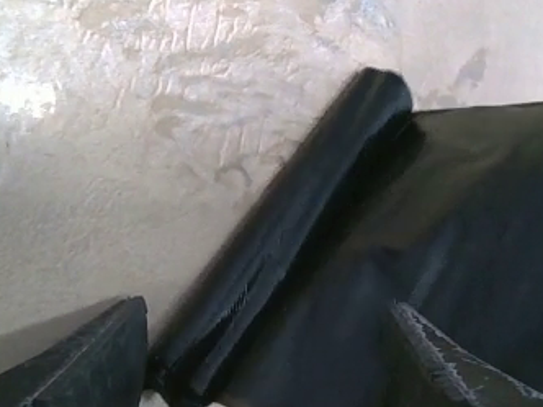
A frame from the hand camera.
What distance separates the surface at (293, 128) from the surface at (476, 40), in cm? 12.9 centimetres
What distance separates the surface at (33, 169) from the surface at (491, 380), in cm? 9.8 centimetres
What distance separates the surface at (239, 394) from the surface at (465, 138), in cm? 10.0 centimetres
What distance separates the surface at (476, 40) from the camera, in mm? 278 millimetres
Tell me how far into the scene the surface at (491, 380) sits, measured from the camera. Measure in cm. 9.5 centimetres
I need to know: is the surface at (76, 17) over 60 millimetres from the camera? yes
